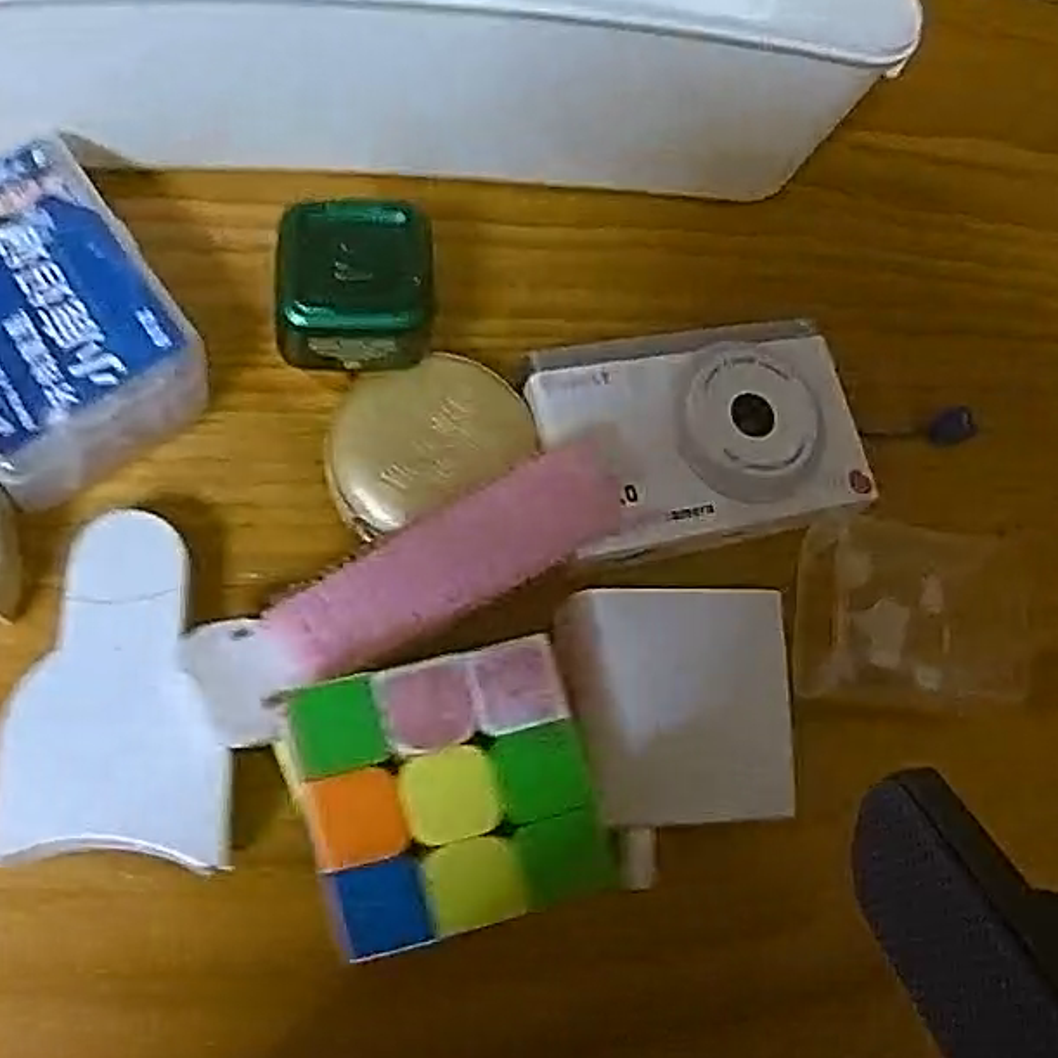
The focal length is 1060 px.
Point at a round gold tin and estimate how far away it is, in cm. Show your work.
Position in the image: (425, 442)
Edge pixels: (328, 480), (510, 384)
Span in the image = √((510 - 328)² + (480 - 384)²) = 206 px
Real span ≈ 5.2 cm
Distance = focal length × real span / span in the image = 1060 × 5.2 / 206 = 26.8 cm
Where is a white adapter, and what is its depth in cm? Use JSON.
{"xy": [684, 702], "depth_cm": 23.0}
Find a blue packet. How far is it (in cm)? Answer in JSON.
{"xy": [44, 321], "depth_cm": 24.3}
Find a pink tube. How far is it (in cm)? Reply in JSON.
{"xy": [451, 567], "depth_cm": 23.1}
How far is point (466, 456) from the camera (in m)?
0.259
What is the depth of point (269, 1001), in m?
0.224
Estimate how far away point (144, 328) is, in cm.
24.5
